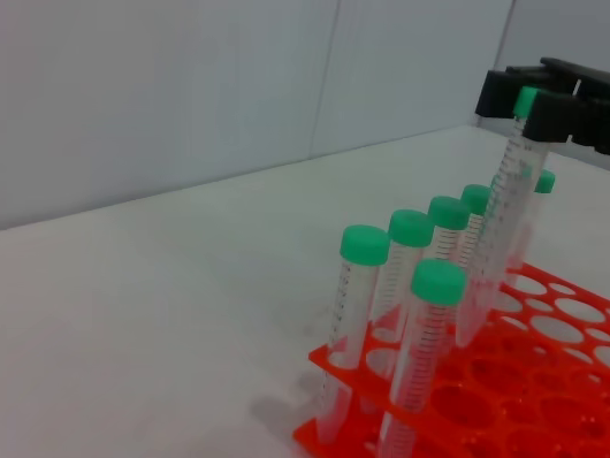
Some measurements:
**Question:** Give the depth of the tube at (500,229) relative to the camera. No need to be exact.
**Answer:** About 0.33 m.

**Question:** What's the distance to the spot at (210,191) from the camera position? No need to be exact.
**Answer:** It's roughly 0.62 m from the lens.

**Question:** I'd like to know which is nearer the camera: the spot at (226,262) or the rack at (532,397).
**Answer:** Pretty sure it's the rack at (532,397).

**Question:** For this image, is the camera closer to the spot at (192,228) or not, when compared with the spot at (417,395)?
**Answer:** Nope

**Question:** The spot at (396,62) closer than the spot at (15,132)?
**Answer:** Nope

